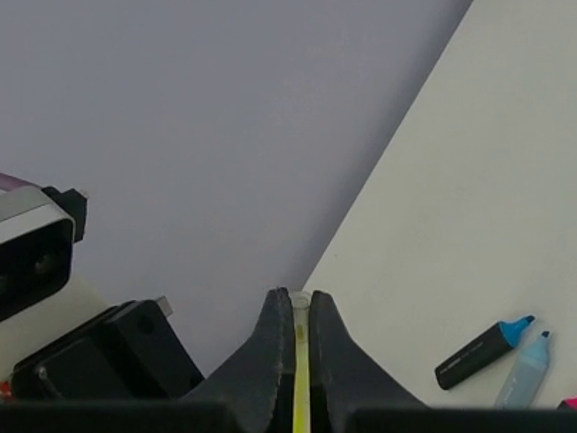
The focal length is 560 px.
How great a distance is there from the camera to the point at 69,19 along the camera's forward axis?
64.7 centimetres

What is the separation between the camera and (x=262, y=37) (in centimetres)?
74.2

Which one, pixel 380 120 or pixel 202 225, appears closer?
pixel 202 225

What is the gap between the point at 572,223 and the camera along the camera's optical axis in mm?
468

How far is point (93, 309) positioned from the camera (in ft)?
0.780

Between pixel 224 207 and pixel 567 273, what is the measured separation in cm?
43.7

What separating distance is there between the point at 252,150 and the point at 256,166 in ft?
0.071

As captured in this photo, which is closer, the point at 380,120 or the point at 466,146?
the point at 466,146

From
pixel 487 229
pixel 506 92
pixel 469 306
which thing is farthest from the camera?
pixel 506 92

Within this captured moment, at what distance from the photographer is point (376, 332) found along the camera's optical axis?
593 mm

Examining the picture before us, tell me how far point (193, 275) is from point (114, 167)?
168 millimetres

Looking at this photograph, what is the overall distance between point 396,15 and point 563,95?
32.9 cm

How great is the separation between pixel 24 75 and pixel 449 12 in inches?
23.82

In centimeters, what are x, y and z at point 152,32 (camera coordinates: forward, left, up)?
(68.5, 16.4, 22.1)

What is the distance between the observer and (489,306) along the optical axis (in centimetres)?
48.9

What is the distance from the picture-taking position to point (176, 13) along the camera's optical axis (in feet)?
2.276

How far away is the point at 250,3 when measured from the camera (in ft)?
2.397

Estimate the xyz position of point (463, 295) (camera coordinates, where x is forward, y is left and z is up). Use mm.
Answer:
(522, -166, -75)

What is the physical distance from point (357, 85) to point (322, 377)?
0.756 meters

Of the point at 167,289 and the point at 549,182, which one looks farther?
the point at 167,289

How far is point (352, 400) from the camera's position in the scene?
0.077 m

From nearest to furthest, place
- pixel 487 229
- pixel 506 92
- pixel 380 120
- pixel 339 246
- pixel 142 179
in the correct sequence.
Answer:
pixel 487 229, pixel 506 92, pixel 142 179, pixel 339 246, pixel 380 120

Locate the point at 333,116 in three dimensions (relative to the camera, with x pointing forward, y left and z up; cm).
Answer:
(79.7, -6.4, 14.1)
